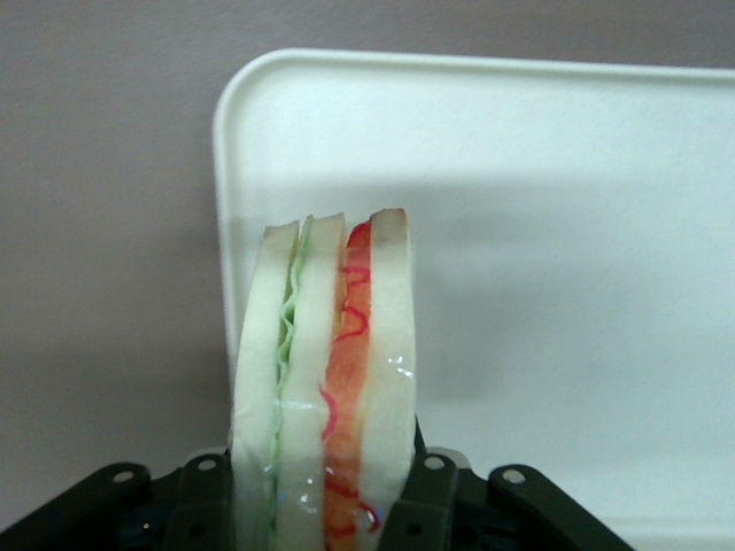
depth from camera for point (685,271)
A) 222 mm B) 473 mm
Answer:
A)
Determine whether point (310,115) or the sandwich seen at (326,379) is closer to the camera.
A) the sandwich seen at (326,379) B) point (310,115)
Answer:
A)
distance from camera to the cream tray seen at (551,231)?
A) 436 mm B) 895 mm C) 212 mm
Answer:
C)
